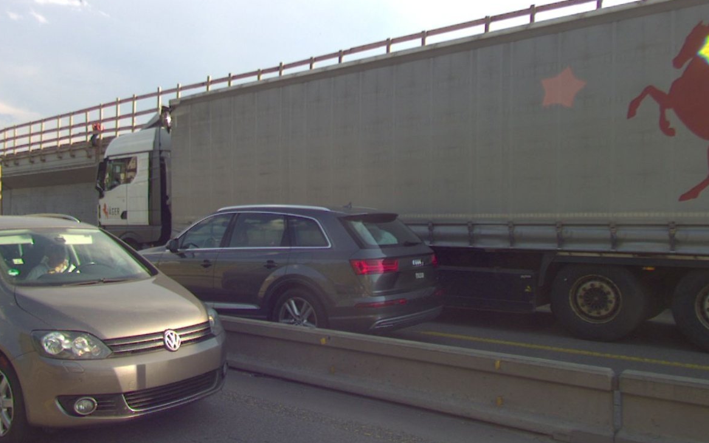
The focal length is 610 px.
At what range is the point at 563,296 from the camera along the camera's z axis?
8688 millimetres

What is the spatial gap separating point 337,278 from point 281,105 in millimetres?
4945

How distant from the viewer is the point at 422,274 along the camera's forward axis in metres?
6.01

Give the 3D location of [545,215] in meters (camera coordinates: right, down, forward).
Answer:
(2.42, -0.08, 8.22)

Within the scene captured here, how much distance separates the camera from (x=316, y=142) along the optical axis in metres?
10.1

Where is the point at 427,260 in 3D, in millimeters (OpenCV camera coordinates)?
(708, 381, 6189)

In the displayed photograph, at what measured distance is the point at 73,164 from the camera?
25738 millimetres

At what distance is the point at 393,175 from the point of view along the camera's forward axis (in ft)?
30.6

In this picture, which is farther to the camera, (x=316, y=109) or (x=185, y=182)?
(x=185, y=182)

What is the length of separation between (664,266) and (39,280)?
23.2 feet

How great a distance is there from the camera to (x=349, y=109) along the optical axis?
9.79 m

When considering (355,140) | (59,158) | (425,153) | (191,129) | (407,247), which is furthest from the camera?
(59,158)

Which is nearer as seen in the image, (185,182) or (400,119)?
(400,119)

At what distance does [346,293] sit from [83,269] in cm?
266

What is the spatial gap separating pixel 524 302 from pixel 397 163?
2.62 meters

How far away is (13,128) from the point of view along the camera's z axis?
93.4ft

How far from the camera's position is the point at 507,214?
8.50 metres

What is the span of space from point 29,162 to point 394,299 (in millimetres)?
27233

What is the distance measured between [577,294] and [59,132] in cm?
2434

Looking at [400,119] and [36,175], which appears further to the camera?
[36,175]

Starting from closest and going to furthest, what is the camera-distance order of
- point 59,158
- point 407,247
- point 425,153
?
point 407,247, point 425,153, point 59,158

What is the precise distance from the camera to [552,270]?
28.4 ft

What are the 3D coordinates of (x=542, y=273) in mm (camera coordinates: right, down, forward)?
(2386, 646, 8267)
